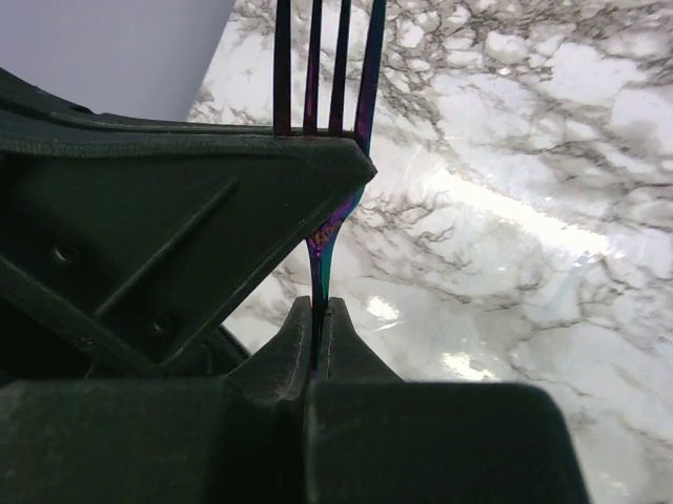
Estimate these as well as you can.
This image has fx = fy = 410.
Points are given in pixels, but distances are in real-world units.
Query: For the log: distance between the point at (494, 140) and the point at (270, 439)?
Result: approximately 32.9 centimeters
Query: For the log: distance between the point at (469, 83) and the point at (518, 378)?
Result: approximately 24.1 centimeters
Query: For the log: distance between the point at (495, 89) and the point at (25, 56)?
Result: approximately 50.3 centimeters
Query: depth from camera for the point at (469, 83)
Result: approximately 34.6 centimeters
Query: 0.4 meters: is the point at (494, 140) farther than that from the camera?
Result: no
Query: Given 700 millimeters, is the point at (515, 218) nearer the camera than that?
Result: yes
